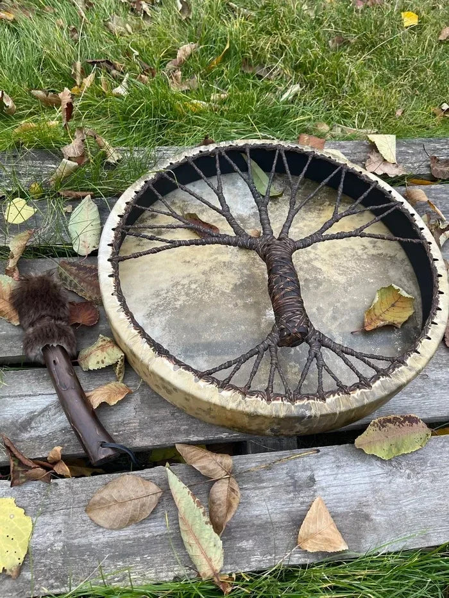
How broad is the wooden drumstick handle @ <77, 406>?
Approximately 3 cm.

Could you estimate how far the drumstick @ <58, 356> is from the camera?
Approximately 89 cm.

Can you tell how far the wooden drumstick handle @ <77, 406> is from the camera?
Approximately 86 cm.

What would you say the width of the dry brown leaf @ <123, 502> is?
Approximately 5 cm.

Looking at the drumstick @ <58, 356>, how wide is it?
Approximately 6 cm.

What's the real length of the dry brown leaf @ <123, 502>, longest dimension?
Approximately 9 cm.

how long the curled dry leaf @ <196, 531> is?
Approximately 15 cm.

